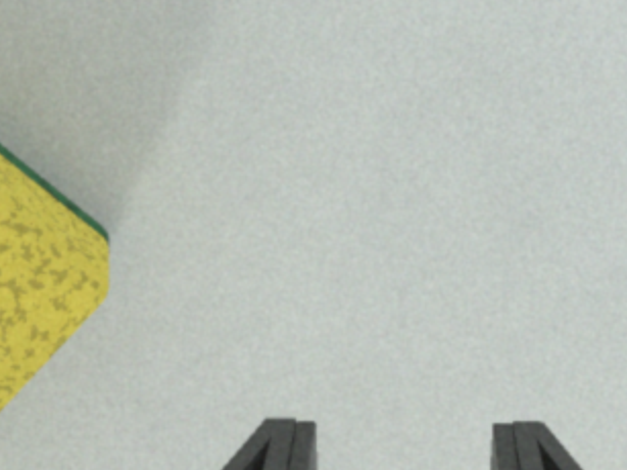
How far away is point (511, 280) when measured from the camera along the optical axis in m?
0.192

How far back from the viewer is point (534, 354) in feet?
0.646

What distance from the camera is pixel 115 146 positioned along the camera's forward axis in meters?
0.171

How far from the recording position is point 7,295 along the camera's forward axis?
0.476ft

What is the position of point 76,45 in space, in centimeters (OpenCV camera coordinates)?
(-3.8, -3.1, 16.6)

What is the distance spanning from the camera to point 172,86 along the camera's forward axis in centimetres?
17.0

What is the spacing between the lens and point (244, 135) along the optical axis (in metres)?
0.175

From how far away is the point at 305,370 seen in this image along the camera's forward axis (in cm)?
18.8

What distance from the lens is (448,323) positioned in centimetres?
19.1

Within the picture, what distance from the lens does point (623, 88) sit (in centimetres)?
18.6
